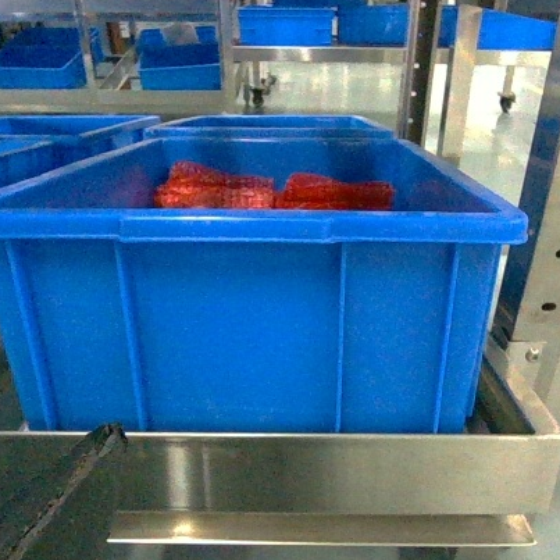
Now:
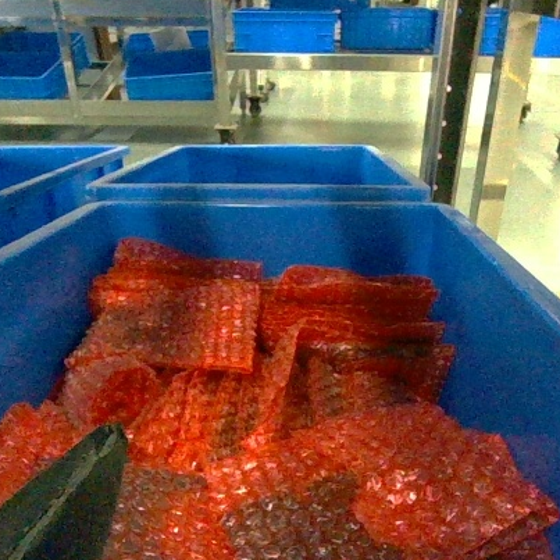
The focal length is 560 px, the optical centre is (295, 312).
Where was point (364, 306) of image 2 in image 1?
[344, 201]
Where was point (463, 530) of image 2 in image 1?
hidden
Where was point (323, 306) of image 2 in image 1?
[316, 202]
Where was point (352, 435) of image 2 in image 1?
hidden
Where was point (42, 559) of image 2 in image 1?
on the gripper
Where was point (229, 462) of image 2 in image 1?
hidden
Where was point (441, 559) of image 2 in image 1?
hidden
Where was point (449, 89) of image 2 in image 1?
[416, 64]
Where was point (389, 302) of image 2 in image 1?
[361, 198]
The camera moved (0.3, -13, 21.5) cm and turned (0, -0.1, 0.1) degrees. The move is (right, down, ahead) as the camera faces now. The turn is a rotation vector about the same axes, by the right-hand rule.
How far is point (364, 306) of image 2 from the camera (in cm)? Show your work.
In image 1: (344, 201)
Lens distortion: small
Corrected for the turn = (344, 201) rotated by (0, 0.1, -0.1) degrees = (345, 201)
Shift in y = 201 − 306 = -105 px
Pixels from centre = 201 − 312 = -111 px
Depth = (focal length × move down − pixels from centre × move ahead) ÷ shift = (560 × (-13) − (-111) × 21.5) ÷ (-105) = (-7280 − (-2386.5)) ÷ (-105) = -4893.5 ÷ (-105) = 46.6 cm
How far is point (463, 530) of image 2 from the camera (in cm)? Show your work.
In image 1: hidden, so can't triangulate
Depth by eye ≈ 23.7 cm
